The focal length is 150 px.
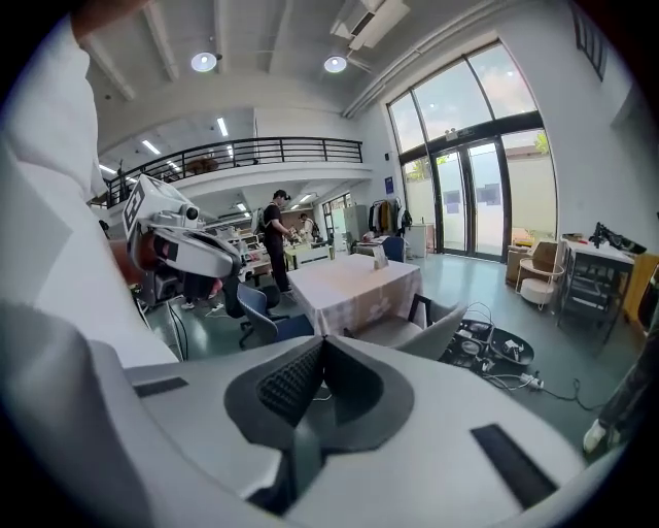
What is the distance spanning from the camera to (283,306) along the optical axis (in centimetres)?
230.9

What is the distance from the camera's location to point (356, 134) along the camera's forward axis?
4.519 metres

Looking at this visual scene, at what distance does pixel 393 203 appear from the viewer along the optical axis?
155.59 inches

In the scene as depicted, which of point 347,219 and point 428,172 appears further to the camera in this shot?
point 347,219

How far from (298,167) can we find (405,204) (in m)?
3.138

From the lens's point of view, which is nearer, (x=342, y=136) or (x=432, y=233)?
(x=432, y=233)

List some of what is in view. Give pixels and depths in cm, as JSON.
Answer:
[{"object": "table", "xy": [361, 283], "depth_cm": 81.9}, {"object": "chair", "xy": [428, 332], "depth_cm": 38.6}]

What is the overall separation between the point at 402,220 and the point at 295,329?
12.253ft

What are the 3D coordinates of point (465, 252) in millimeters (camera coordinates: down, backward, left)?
(-245, -2881, -3171)

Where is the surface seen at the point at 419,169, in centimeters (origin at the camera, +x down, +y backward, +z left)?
(-249.0, -343.4, -244.2)

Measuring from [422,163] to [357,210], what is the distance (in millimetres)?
2620

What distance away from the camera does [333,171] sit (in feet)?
13.154

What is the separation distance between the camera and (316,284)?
2.983 ft

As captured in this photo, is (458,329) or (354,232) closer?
(458,329)

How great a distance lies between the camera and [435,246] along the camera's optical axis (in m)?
3.582

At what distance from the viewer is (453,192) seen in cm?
281.6

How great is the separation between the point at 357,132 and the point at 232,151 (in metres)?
4.194

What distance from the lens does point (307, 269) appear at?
1243 millimetres
